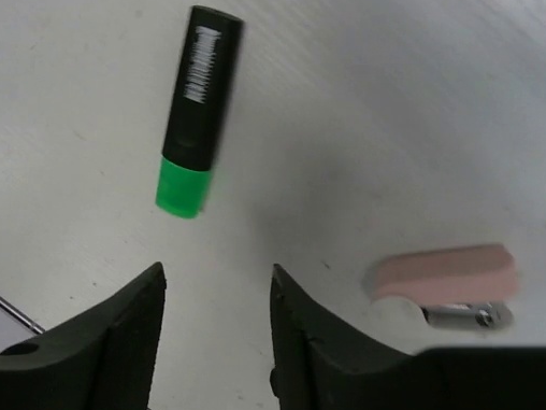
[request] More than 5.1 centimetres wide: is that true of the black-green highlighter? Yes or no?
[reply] No
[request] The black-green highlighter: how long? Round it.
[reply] About 11 centimetres
